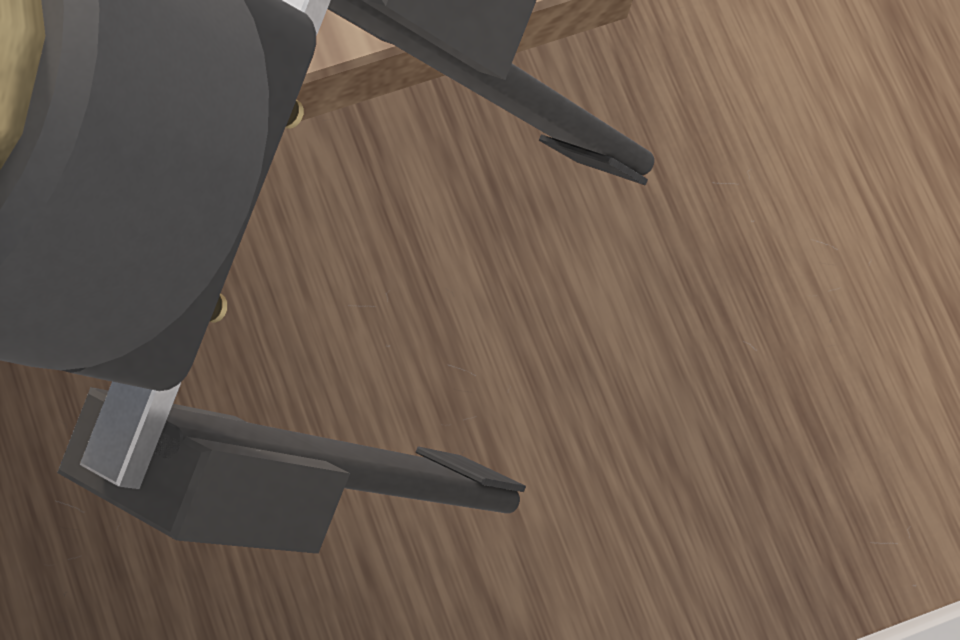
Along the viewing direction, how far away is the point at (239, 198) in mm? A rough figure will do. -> It's about 232 millimeters away.
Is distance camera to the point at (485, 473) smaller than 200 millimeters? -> nope
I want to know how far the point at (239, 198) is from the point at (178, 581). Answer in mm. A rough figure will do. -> Best guess: 993 millimeters.
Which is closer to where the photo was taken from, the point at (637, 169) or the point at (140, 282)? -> The point at (140, 282).
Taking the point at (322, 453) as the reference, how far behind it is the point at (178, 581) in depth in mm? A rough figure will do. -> Something like 872 millimeters.
